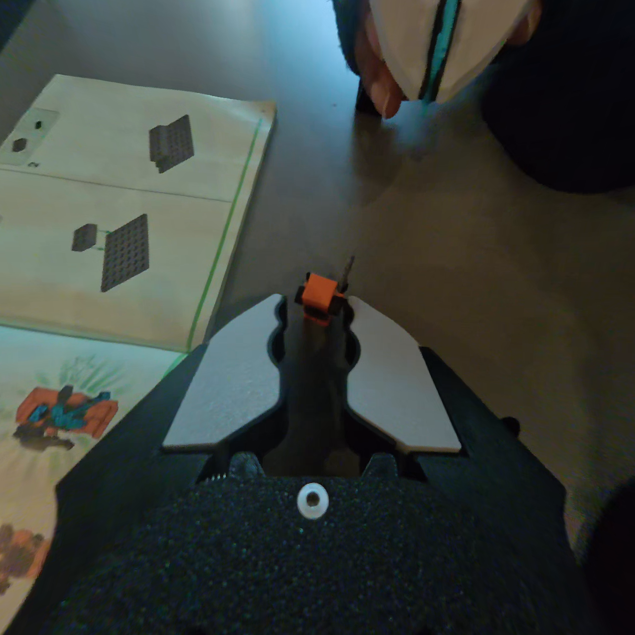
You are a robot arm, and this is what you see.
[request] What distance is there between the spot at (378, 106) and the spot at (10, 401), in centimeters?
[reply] 21.3 cm
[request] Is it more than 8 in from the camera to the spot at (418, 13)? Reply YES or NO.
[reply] NO
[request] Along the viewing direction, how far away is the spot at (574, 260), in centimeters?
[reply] 17.4 cm
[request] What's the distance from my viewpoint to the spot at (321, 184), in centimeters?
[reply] 18.6 cm
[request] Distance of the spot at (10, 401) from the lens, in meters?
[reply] 0.110 m
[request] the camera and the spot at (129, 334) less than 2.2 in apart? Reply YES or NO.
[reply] NO
